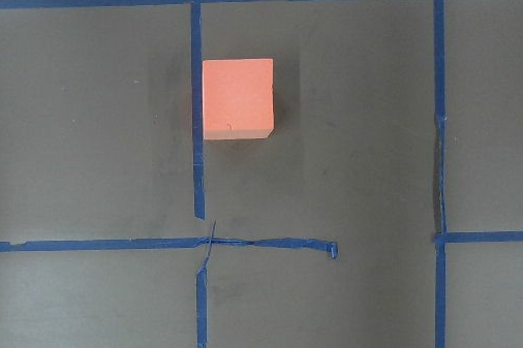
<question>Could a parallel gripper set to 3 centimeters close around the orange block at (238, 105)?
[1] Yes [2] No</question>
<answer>[2] No</answer>
